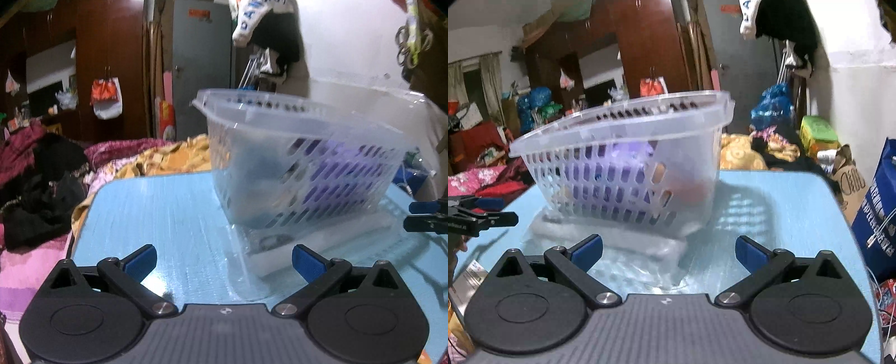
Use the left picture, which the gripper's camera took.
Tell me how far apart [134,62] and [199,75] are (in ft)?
2.764

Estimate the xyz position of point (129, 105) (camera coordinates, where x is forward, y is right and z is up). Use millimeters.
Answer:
(1907, -1013, 1007)

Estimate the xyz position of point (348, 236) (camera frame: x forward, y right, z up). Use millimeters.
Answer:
(217, 149, -45)

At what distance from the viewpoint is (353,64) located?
71.8 cm

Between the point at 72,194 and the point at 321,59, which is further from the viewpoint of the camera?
the point at 321,59

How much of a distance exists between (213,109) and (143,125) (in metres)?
2.238

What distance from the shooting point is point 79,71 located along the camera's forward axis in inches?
59.21

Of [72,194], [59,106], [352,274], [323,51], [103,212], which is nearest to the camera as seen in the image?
[352,274]

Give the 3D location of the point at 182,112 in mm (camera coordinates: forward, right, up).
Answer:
(2412, -523, 1082)

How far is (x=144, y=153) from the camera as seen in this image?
41.23 inches

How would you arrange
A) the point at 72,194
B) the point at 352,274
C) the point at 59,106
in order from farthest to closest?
the point at 59,106
the point at 72,194
the point at 352,274

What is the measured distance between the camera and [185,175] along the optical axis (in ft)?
1.050

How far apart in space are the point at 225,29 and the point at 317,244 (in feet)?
9.152

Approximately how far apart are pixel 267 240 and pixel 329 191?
82 millimetres

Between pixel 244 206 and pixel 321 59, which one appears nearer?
pixel 244 206

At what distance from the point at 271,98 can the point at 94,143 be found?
7.640 ft

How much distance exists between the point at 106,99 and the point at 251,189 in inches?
87.50

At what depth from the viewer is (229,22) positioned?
1921mm

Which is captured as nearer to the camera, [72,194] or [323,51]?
[72,194]

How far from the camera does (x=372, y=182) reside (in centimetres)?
21.3

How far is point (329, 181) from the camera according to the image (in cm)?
18.6

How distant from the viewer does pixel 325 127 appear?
13.8 cm

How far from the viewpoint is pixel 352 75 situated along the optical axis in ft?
2.481
